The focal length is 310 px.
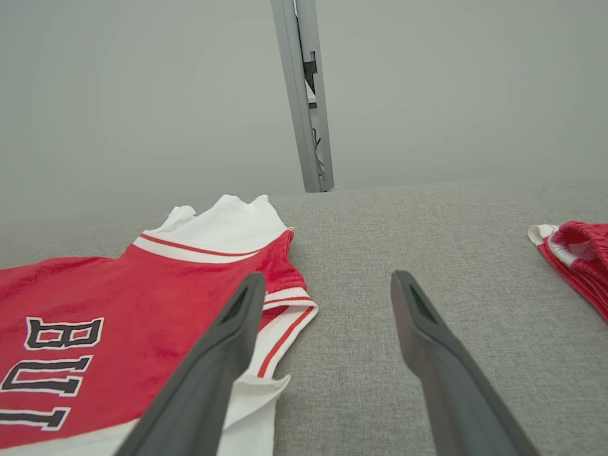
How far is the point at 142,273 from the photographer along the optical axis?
0.26 metres

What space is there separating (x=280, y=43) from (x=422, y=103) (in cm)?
27.8

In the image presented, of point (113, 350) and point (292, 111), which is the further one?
point (292, 111)

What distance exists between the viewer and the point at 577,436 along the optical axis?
12.2 centimetres

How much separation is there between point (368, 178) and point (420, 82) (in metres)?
0.20

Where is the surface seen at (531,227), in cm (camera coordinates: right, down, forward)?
(18.6, -0.1, 24.4)

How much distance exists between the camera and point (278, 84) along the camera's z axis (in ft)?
2.00

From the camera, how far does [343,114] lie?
24.61 inches

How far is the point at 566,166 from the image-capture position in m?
0.60

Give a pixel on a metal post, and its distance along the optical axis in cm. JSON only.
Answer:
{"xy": [299, 94], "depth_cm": 61.7}

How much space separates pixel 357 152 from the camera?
0.66 meters

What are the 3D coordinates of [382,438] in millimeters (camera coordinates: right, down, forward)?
(36, 97, 134)

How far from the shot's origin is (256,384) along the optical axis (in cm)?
13.7

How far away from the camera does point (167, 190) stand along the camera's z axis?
2.451ft

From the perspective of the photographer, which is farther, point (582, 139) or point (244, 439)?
point (582, 139)

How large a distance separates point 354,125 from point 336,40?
0.15 metres

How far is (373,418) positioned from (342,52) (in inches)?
23.28
